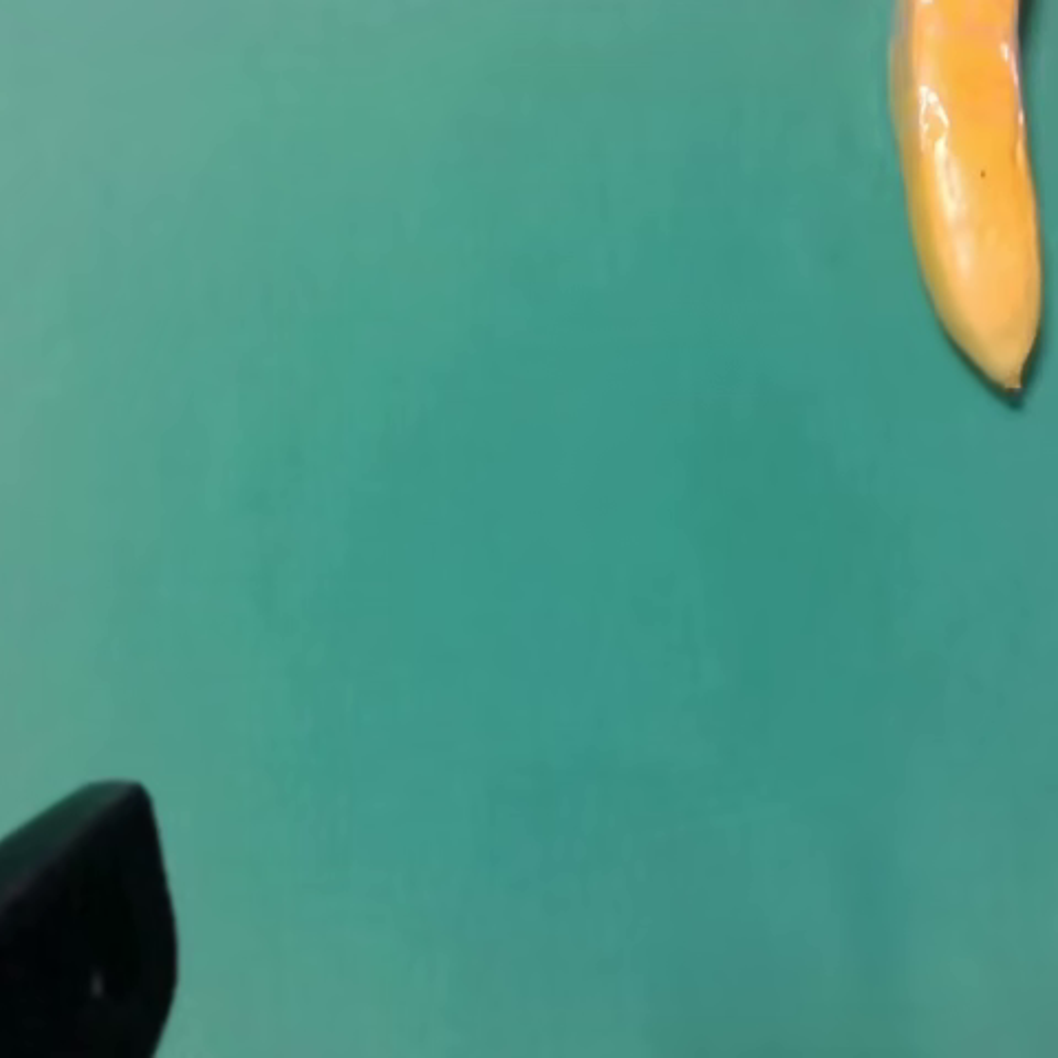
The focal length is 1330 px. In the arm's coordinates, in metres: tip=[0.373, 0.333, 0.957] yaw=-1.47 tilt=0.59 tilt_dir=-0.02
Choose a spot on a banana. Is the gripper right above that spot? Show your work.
Banana: at (970, 188)
Going straight down, the gripper lands at: (606, 812)
Gap right in the image ≈ 0.096 m
Gap up in the image ≈ 0.160 m
Image right, in the arm's axes = (cos(yaw), sin(yaw)) = (cos(-1.47), sin(-1.47)) = (0.101, -0.995)
Image up, in the arm's axes = (-sin(yaw), cos(yaw)) = (0.995, 0.101)
Move = gap right × image right + gap up × image up = 0.096 × (0.101, -0.995) + 0.160 × (0.995, 0.101) = (0.169, -0.079) m
Target = tip + move = (0.373, 0.333) + (0.169, -0.079) = (0.542, 0.254) m
Distance to move = √(0.169² + (-0.079)²) = 0.187 m
Lined up (within 0.02 m)? 0.187 ≥ 0.02, so no
